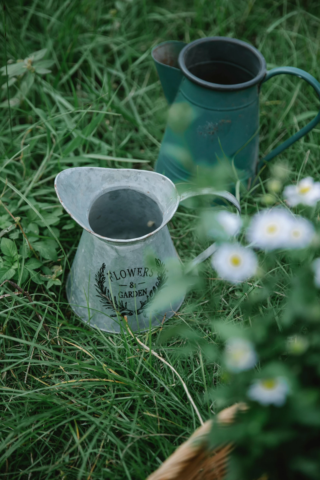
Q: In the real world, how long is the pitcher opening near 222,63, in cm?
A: I'd say 11.8 cm.
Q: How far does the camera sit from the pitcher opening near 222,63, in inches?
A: About 29.1 in from the camera.
